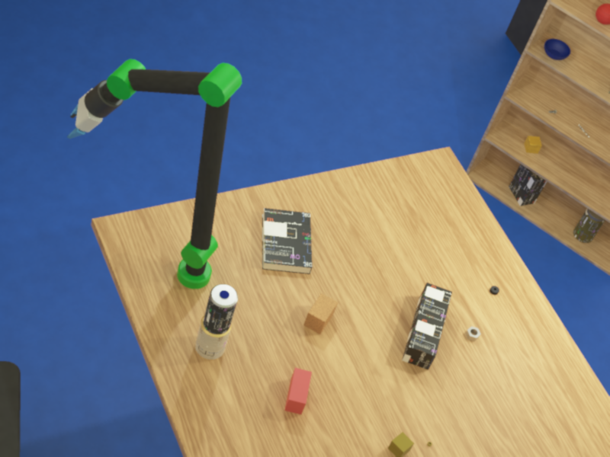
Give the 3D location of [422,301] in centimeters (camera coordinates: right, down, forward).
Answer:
(30.3, 18.9, 295.5)

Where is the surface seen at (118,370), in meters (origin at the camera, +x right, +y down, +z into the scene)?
(-0.606, 0.463, 3.707)

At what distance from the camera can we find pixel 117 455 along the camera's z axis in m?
3.52

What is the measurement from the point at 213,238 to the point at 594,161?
6.630 feet

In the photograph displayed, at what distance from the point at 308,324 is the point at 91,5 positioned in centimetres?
237.9

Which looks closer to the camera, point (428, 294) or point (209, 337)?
point (209, 337)

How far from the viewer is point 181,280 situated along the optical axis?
290.3cm

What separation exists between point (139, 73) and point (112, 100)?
0.12m

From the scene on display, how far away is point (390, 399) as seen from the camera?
2826 millimetres

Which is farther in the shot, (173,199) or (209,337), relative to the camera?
(173,199)

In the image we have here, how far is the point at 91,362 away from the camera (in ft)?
12.16

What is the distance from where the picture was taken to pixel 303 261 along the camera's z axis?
300.5 centimetres

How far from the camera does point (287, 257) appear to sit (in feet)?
9.85

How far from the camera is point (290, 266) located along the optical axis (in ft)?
9.83

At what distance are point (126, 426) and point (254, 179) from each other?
1.17 m

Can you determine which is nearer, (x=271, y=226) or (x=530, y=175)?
(x=271, y=226)

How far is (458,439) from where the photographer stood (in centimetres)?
279.6
